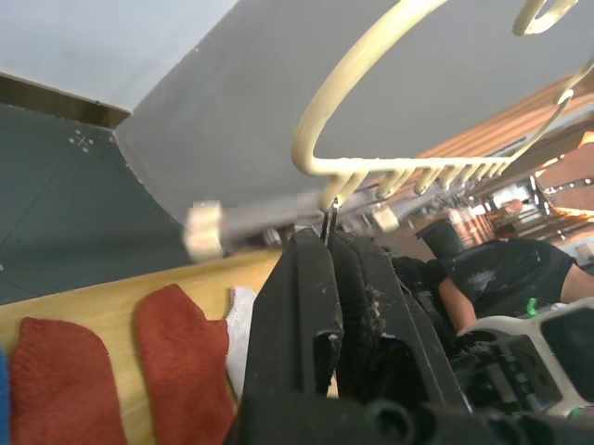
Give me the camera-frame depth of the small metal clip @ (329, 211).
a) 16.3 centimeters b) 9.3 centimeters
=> b
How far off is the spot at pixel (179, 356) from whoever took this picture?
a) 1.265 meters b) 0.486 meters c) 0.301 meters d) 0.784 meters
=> c
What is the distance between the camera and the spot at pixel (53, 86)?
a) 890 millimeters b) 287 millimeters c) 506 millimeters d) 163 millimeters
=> a
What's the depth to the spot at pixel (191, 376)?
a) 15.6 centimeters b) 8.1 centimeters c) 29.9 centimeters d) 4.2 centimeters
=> c
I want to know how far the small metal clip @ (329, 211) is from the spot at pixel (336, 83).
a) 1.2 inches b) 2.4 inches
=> a
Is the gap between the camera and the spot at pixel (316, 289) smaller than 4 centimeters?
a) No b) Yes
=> a
